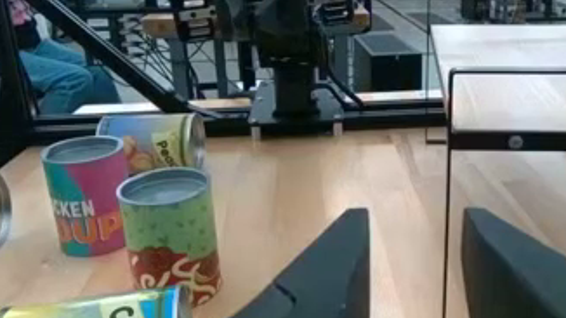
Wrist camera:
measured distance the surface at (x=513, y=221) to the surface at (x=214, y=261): 26.5 centimeters.
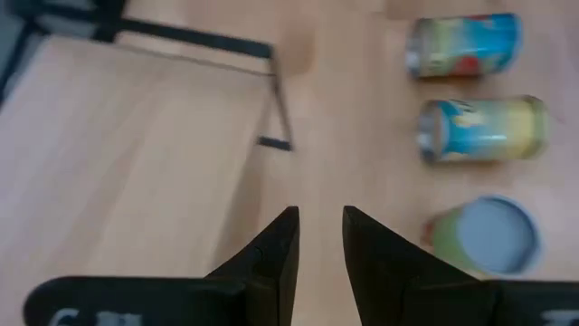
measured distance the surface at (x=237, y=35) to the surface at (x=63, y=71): 24.1 centimeters.
